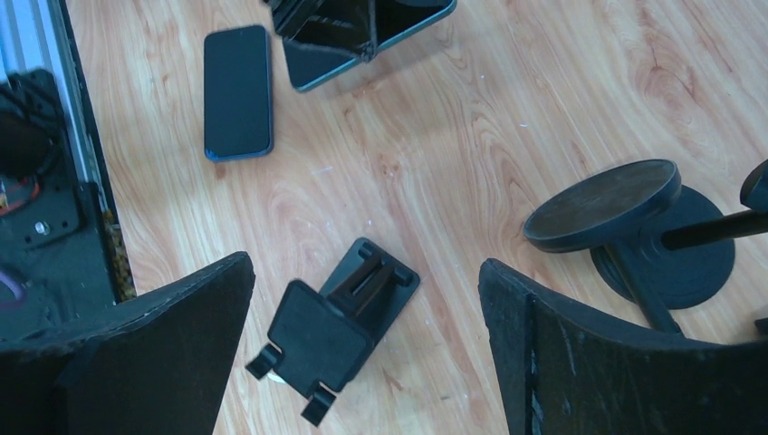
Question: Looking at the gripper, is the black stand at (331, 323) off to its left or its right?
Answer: left

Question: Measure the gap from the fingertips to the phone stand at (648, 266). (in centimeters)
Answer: 28.5

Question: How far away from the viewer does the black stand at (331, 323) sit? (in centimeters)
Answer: 25.1

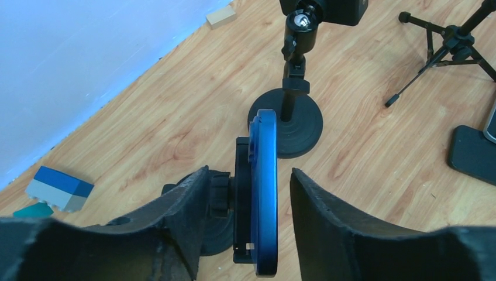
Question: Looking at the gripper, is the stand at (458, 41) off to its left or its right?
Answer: right

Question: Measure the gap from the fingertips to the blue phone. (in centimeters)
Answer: 4.9

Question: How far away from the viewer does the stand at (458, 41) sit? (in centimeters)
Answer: 34.4

